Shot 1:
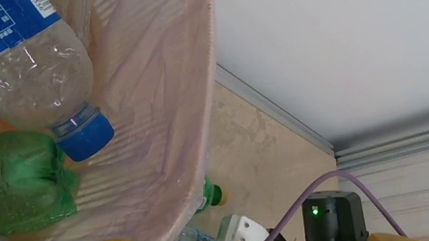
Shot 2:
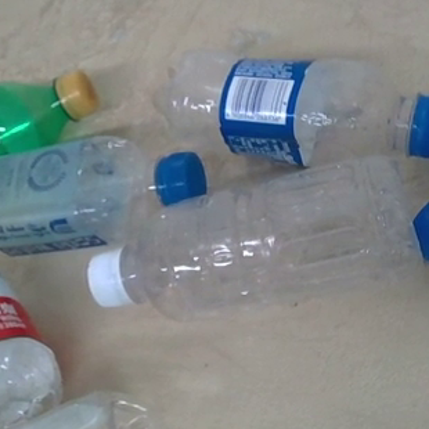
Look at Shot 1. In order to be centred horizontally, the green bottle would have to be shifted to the right.
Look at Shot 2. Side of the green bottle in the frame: left.
